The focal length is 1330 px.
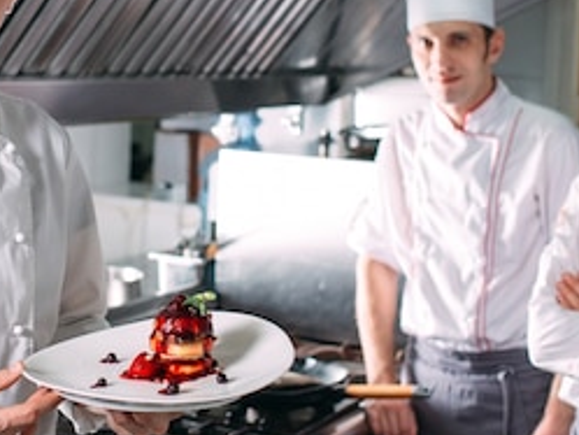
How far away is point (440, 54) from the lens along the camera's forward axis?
10.4ft

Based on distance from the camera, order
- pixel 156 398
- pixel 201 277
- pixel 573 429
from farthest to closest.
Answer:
pixel 201 277
pixel 573 429
pixel 156 398

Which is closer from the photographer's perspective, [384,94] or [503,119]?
[503,119]

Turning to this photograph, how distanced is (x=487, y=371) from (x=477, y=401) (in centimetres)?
7

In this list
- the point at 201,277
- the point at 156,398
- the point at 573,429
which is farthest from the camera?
the point at 201,277

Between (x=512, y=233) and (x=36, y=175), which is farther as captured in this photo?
(x=512, y=233)

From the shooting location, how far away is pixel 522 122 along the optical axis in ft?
10.6

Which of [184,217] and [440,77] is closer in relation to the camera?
[440,77]

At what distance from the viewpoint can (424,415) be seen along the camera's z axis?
3.14m

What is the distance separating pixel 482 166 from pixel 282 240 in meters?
0.75

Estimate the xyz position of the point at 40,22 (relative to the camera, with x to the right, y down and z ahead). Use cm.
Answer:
(-49, -39, 261)

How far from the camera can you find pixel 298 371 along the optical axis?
3.29 m

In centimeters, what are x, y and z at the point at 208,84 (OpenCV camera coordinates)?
(-21, -34, 337)

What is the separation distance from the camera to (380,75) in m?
4.09

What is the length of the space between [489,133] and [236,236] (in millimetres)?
909

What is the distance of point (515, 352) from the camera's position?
10.3ft

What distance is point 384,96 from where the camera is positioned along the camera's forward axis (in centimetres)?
434

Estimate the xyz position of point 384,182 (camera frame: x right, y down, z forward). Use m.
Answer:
(0.23, -0.09, 3.35)

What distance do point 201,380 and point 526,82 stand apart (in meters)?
2.87

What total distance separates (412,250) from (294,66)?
78cm

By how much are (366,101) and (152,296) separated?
117 cm

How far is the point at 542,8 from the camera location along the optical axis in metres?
4.39

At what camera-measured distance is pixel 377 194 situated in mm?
3359
